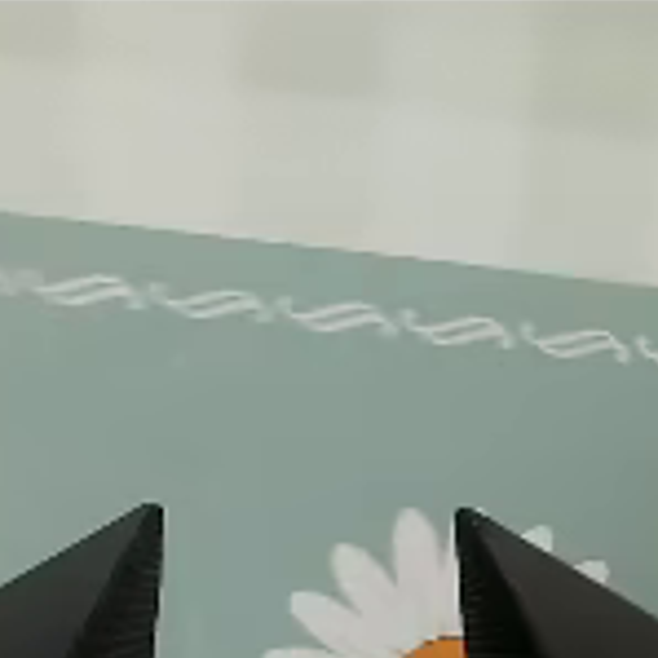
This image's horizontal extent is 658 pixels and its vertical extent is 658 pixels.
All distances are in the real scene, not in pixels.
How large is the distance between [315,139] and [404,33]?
36 millimetres

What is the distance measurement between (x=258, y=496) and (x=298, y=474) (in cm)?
1.3

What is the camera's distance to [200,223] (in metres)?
0.292

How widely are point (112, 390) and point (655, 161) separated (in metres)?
0.166

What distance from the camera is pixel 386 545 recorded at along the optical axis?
0.317 metres

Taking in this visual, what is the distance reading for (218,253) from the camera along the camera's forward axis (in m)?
0.294

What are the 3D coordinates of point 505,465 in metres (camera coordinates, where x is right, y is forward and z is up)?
(0.053, 0.315, -0.041)

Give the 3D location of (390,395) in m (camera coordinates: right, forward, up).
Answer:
(0.018, 0.307, -0.019)

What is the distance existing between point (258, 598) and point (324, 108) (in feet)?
0.475

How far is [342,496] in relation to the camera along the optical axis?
0.313 metres

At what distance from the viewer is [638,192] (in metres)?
0.301

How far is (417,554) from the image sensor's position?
12.52 inches

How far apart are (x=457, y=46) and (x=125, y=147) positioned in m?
0.093

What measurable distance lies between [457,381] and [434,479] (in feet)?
0.099

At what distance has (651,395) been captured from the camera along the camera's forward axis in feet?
1.032

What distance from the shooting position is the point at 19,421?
11.80 inches

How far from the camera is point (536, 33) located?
28.9 centimetres

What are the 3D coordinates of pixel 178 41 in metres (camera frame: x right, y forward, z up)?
(-0.039, 0.282, 0.075)
